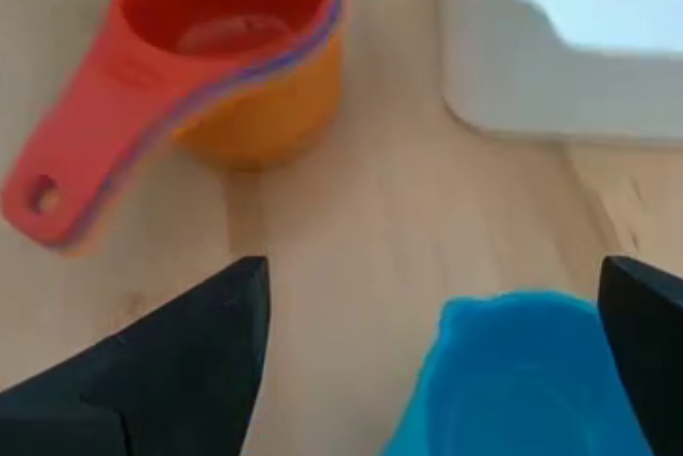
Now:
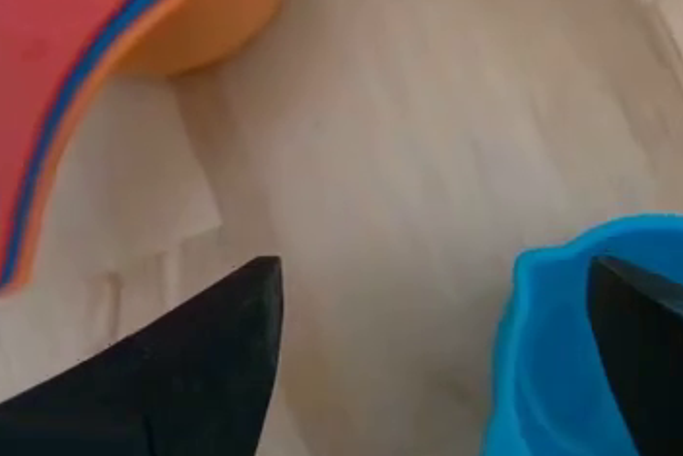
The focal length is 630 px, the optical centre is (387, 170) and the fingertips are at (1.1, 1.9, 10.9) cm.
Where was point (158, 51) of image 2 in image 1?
[228, 133]
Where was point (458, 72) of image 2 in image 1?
[438, 206]
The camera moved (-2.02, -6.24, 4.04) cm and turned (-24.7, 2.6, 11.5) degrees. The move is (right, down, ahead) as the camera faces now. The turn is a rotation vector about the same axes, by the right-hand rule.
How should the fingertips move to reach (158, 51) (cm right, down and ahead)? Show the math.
Same point in image 1: (228, 133)
Lens distortion: small
Corrected for the turn = (228, 133) rotated by (24.7, -2.6, -11.5) degrees = (142, -124)
Shift in y = -124 - 51 = -175 px
Pixels from centre = -124 - 170 = -294 px
Depth = (focal length * move down - pixels from centre * move ahead) / shift = (630 * (-6.24) - (-294) * 4.04) / (-175) = (-3931.2 - (-1187.76)) / (-175) = -2743.44 / (-175) = 15.7 cm
Right of the camera = (x - centre x) * depth / focal length = (158 - 387) * 15.7 / 630 = -5.7 cm
Down from the camera = (y - centre y) * depth / focal length = (51 - 170) * 15.7 / 630 = -3.0 cm
From the fingertips = (right, down, depth) - fingertips = (-5.7, -3.0, 15.7) - (1.1, 1.9, 10.9) = (-6.8, -4.9, 4.8) cm
If I closed now, would that point be between the fingertips? no
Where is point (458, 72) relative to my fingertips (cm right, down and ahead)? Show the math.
Same point in image 1: (438, 206)
Lens distortion: small
Corrected for the turn = (438, 206) rotated by (24.7, -2.6, -11.5) degrees = (389, -84)
Shift in y = -84 - 72 = -156 px
Pixels from centre = -84 - 170 = -254 px
Depth = (focal length * move down - pixels from centre * move ahead) / shift = (630 * (-6.24) - (-254) * 4.04) / (-156) = (-3931.2 - (-1026.16)) / (-156) = -2905.04 / (-156) = 18.6 cm
Right of the camera = (x - centre x) * depth / focal length = (458 - 387) * 18.6 / 630 = 2.1 cm
Down from the camera = (y - centre y) * depth / focal length = (72 - 170) * 18.6 / 630 = -2.9 cm
From the fingertips = (right, down, depth) - fingertips = (2.1, -2.9, 18.6) - (1.1, 1.9, 10.9) = (1.0, -4.8, 7.7) cm
If I closed now, would that point be between the fingertips? no
